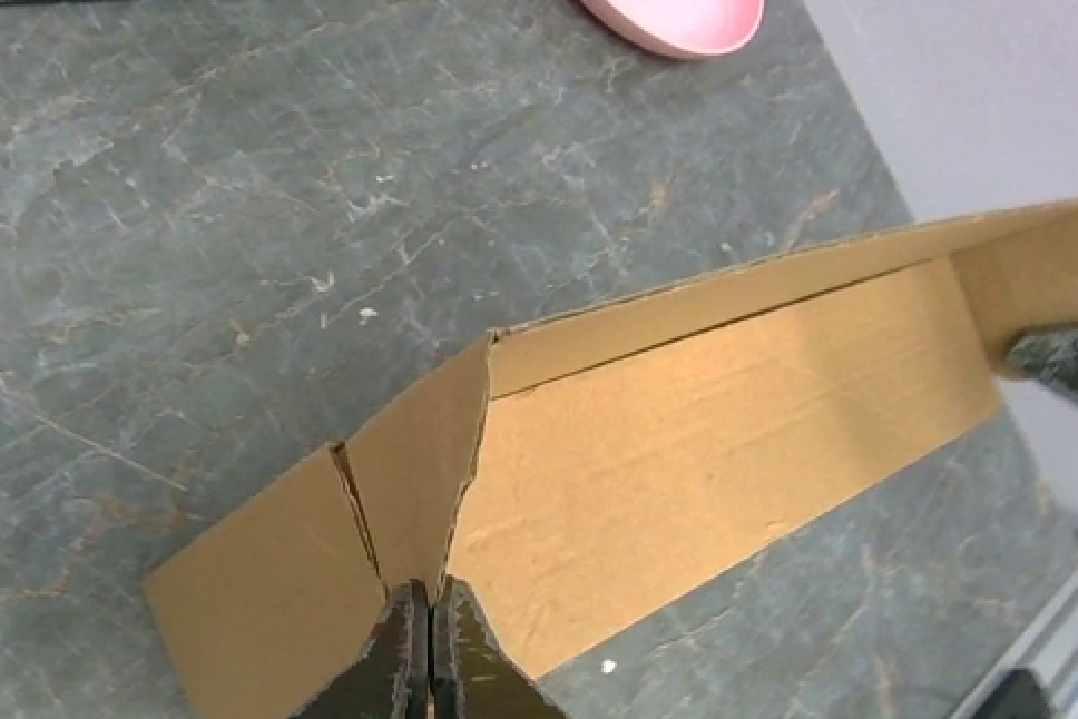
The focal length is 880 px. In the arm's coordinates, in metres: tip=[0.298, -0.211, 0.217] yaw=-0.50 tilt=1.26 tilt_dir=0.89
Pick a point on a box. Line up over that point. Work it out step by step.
Box: pixel (595, 459)
Spot straight below the gripper: (171, 695)
Gap right in the image: about 0.055 m
Gap up in the image: about 0.041 m
Image right, in the arm's axes = (cos(yaw), sin(yaw)) = (cos(-0.50), sin(-0.50)) = (0.878, -0.479)
Image up, in the arm's axes = (-sin(yaw), cos(yaw)) = (0.479, 0.878)
Move = gap right * image right + gap up * image up = 0.055 * (0.878, -0.479) + 0.041 * (0.479, 0.878) = (0.068, 0.010) m
Goal = tip + move = (0.298, -0.211) + (0.068, 0.010) = (0.366, -0.201) m
Length of the move = sqrt(0.068^2 + 0.010^2) = 0.069 m
Lined up already (within 0.02 m)? 0.069 >= 0.02, so no
